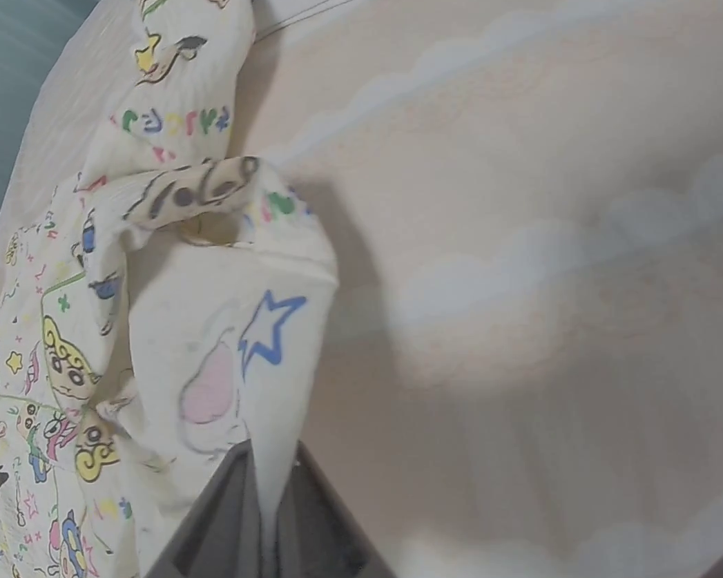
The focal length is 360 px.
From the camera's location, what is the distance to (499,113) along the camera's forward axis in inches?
4.30

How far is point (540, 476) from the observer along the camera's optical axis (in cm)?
8.5

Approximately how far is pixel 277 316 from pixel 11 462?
346mm

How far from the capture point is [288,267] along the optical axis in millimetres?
98

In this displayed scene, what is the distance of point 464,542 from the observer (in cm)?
8.8

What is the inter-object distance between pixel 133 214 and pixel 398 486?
0.384 ft

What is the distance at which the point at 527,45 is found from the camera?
0.108 metres

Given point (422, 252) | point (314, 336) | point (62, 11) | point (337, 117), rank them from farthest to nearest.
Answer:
point (62, 11), point (337, 117), point (422, 252), point (314, 336)

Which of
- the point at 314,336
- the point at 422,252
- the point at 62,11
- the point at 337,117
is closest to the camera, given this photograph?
the point at 314,336

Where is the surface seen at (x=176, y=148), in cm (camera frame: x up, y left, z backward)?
(6.2, 7.8, -13.3)

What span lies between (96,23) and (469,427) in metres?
1.029

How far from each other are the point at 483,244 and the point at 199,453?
107 mm

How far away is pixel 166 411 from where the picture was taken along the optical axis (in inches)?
4.14

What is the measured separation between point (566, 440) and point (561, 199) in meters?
0.062

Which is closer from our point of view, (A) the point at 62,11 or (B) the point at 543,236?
(B) the point at 543,236

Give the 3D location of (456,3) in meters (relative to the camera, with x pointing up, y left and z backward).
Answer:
(0.114, -0.046, -0.124)

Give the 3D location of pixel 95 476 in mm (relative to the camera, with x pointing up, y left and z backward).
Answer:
(-97, 123, -133)

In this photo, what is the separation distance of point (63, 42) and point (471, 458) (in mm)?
1677

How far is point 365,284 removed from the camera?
0.118 metres

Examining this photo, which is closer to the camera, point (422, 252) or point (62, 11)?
point (422, 252)

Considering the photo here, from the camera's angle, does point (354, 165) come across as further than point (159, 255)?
Yes

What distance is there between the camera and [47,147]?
420 mm

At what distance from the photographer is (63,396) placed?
13.7 centimetres
